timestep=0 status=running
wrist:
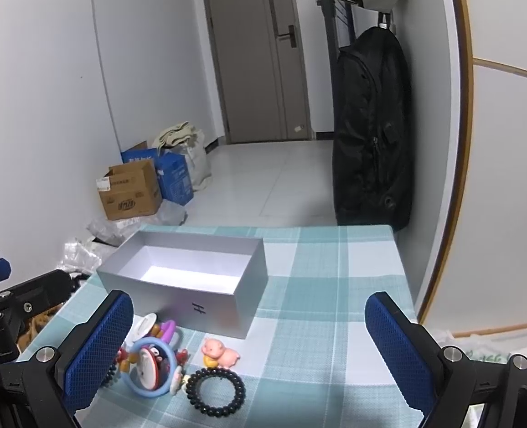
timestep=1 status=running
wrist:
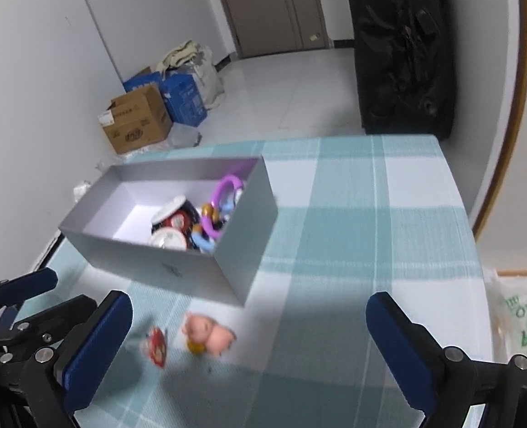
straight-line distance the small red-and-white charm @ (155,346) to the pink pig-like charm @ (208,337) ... 4.1 centimeters
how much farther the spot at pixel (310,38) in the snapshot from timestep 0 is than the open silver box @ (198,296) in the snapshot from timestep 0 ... 182.1 centimeters
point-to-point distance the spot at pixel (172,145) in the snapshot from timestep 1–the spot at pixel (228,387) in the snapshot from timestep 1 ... 111.3 centimeters
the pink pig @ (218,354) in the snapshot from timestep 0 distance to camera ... 23.0 centimeters
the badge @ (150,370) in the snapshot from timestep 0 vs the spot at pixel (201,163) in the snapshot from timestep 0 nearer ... the badge @ (150,370) in the snapshot from timestep 0
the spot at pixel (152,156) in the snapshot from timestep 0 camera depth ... 134.4 centimeters
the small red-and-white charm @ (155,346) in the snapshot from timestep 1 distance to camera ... 16.7 centimeters
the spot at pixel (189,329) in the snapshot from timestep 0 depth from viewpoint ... 27.8 centimeters
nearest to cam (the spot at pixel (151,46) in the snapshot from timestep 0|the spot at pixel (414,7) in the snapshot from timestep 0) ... the spot at pixel (414,7) in the snapshot from timestep 0
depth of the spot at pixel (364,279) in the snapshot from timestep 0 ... 31.7 centimeters
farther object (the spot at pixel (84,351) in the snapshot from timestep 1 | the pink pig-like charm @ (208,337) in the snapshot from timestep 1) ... the pink pig-like charm @ (208,337) in the snapshot from timestep 1
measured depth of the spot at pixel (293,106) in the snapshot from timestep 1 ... 136.5 centimeters
